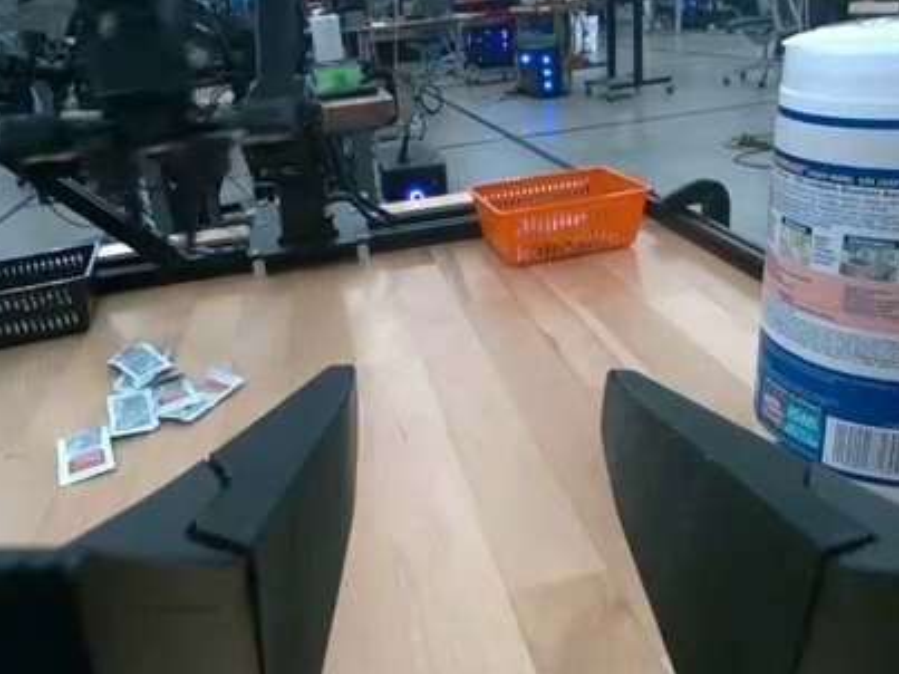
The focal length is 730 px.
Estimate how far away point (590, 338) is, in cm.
52.6
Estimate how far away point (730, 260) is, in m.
0.629
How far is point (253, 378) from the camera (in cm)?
52.4
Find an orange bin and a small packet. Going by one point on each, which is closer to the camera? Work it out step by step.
Orange bin: at (556, 215), depth: about 66.4 cm
Small packet: at (85, 447), depth: about 45.9 cm
Depths: 45.9 < 66.4
Closer: small packet
